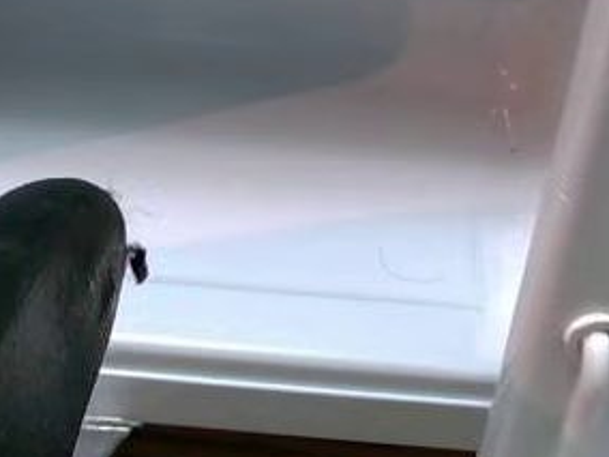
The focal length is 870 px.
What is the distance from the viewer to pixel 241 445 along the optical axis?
0.293 metres

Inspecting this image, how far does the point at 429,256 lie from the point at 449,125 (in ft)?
0.287

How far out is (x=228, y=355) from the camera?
10.69 inches

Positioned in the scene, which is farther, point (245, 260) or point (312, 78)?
point (312, 78)

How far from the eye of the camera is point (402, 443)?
10.76 inches

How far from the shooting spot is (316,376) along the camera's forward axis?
0.268m

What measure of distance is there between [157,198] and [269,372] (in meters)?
0.092

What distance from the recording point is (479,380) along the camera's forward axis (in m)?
0.265

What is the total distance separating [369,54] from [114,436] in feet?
0.692

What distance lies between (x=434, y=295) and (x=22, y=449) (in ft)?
0.740

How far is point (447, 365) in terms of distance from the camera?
0.268 metres

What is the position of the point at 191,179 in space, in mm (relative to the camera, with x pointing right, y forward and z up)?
(-44, 339, 20)

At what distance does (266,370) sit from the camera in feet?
0.883

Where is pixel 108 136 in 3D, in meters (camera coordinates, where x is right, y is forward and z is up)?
(-0.081, 0.359, 0.038)

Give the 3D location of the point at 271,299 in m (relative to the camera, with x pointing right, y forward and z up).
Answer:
(-0.011, 0.289, -0.023)

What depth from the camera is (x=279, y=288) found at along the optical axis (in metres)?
0.293

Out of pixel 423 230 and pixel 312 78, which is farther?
pixel 312 78

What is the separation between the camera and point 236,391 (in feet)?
0.884

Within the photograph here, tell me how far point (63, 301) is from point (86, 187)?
1.7 centimetres

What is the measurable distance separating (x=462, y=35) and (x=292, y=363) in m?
0.194
